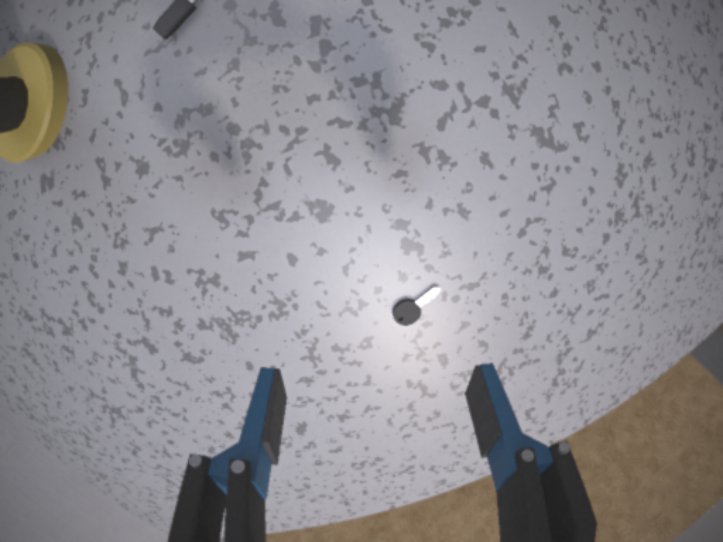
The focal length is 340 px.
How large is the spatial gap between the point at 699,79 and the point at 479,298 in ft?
1.043

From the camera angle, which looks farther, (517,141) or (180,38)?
(517,141)

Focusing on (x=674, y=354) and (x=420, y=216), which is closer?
(x=420, y=216)

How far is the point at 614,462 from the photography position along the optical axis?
1.405 ft

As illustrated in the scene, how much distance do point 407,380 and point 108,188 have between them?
0.279m

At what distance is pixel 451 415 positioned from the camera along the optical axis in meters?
0.309

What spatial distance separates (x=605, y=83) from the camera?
0.181 meters

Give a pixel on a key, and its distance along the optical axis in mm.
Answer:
(413, 308), 244 mm

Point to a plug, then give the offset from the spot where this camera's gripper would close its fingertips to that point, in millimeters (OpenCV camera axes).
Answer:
(174, 17), offset (-117, -196, 5)

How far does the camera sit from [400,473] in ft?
1.150

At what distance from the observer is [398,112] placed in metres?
0.188

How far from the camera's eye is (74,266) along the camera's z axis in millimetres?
209

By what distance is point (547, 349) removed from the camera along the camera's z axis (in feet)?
0.929

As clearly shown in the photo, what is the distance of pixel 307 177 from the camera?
0.201m

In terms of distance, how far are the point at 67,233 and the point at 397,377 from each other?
297 millimetres

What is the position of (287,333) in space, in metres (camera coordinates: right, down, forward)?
(-0.056, 0.047, 0.250)

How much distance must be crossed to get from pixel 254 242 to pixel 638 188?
31.1 cm

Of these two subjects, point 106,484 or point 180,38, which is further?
point 106,484

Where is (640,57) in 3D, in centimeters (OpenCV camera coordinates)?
(22.2, -17.0, 17.0)
